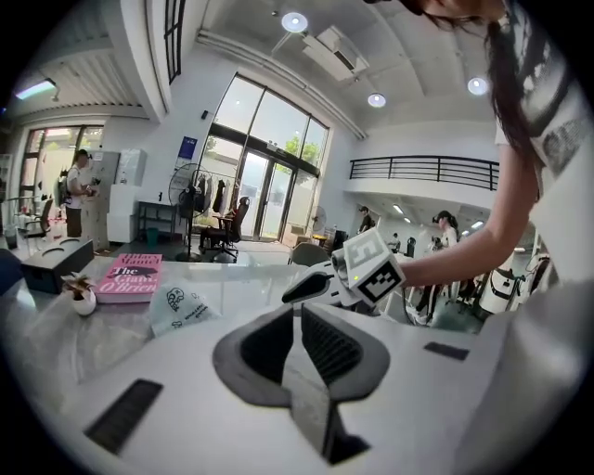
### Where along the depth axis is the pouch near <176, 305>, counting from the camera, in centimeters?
About 19.9 centimeters.

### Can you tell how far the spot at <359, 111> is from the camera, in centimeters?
About 412.0 centimeters.

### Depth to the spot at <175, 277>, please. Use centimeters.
About 34.8 centimeters.

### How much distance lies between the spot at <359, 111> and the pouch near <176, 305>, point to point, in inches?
About 270.3 inches.

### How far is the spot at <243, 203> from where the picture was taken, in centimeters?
About 231.7 centimeters.

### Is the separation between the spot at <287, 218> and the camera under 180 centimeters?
No.

